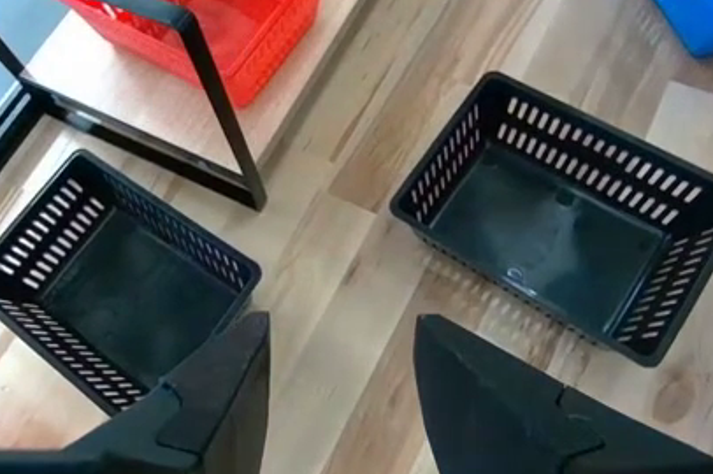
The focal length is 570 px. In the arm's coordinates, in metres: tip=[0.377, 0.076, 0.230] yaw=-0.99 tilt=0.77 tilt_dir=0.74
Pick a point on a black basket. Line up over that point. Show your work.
Black basket: at (590, 222)
Where the gripper would land: (384, 439)
Error right in the picture ≈ 0.138 m
Error up in the picture ≈ 0.128 m
Picture right, in the arm's axes = (cos(yaw), sin(yaw)) = (cos(-0.99), sin(-0.99)) = (0.549, -0.836)
Picture up, in the arm's axes = (-sin(yaw), cos(yaw)) = (0.836, 0.549)
Move = error right × picture right + error up × picture up = 0.138 × (0.549, -0.836) + 0.128 × (0.836, 0.549) = (0.183, -0.045) m
New position = tip + move = (0.377, 0.076) + (0.183, -0.045) = (0.560, 0.031) m
Distance to move = √(0.183² + (-0.045)²) = 0.188 m
Lined up to begin with (within 0.02 m)? 0.188 ≥ 0.02, so no
